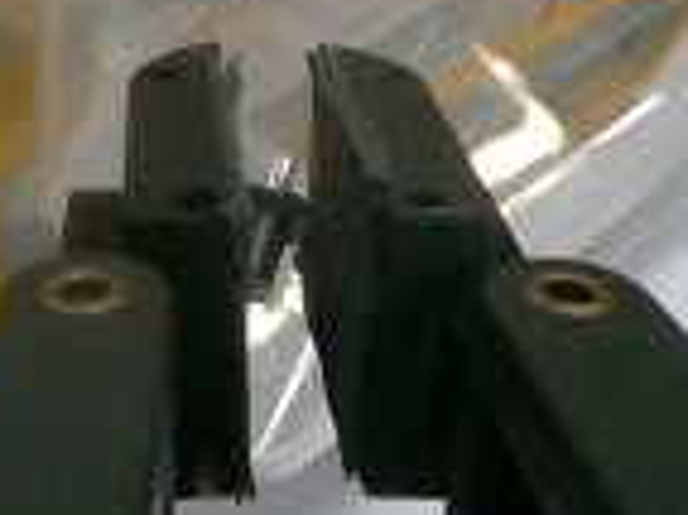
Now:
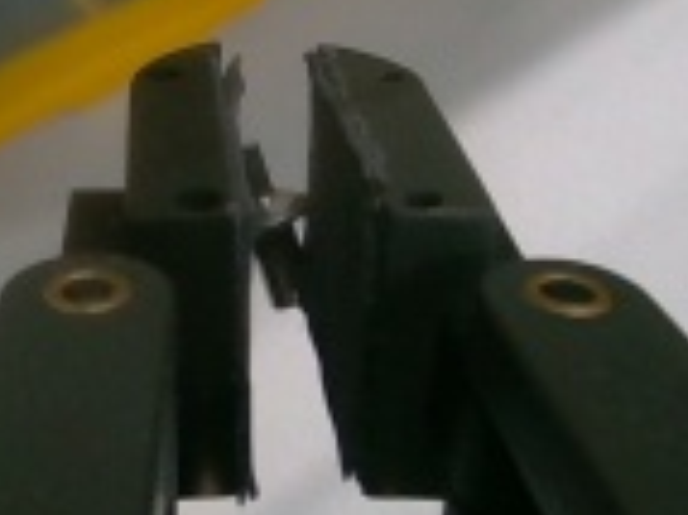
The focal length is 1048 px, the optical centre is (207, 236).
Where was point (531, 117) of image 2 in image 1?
hidden
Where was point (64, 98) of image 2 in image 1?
hidden
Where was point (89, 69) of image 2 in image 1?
hidden
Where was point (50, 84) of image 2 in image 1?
hidden
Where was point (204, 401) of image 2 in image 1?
on the gripper
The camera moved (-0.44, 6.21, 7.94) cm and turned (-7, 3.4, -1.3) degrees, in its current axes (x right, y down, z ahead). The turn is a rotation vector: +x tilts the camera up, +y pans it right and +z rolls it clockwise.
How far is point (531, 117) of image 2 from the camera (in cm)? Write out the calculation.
In image 1: hidden, so can't triangulate
Estimated depth ~ 37.8 cm
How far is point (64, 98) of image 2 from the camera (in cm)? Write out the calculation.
In image 1: hidden, so can't triangulate
Estimated depth ~ 32.7 cm
